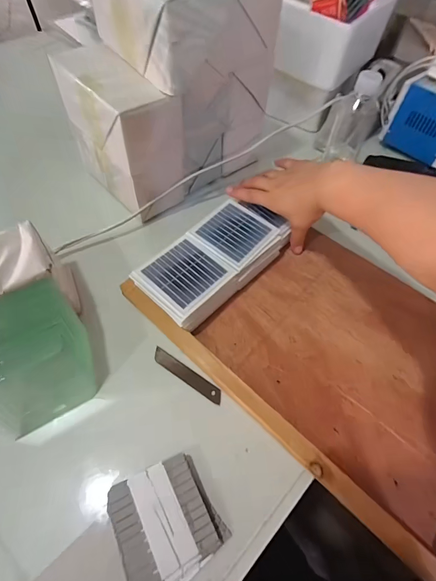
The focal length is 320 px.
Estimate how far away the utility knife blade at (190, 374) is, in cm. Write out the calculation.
Edges: (155, 352), (220, 399)
Physical size ~ 10.0 cm
Size in the image = sqrt((220 - 155)**2 + (399 - 352)**2) = 80 px
Depth = focal length * physical size / size in the image = 320 * 10.0 / 80 = 40.0 cm
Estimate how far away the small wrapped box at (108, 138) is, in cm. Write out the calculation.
Edges: (81, 47), (137, 210)
Physical size ~ 27.1 cm
Size in the image = sqrt((137 - 81)**2 + (210 - 47)**2) = 172 px
Depth = focal length * physical size / size in the image = 320 * 27.1 / 172 = 50.4 cm
